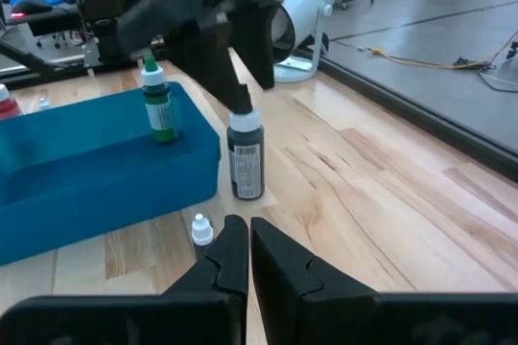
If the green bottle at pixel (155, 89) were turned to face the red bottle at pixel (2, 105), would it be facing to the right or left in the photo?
left

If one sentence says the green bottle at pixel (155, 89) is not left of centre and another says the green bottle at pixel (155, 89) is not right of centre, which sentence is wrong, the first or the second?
the first

